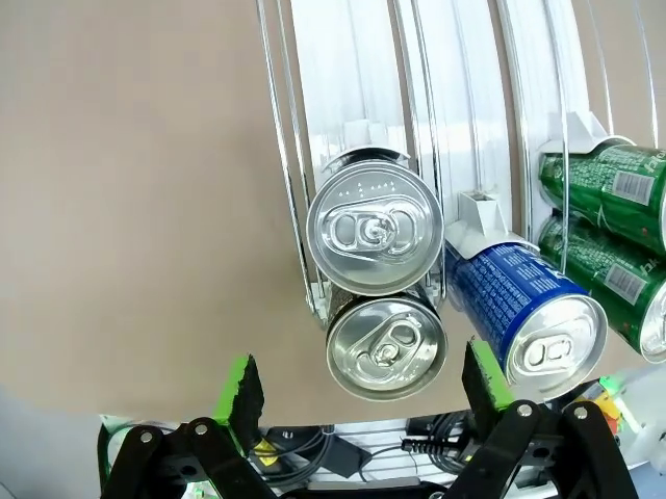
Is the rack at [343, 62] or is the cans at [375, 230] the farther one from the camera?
rack
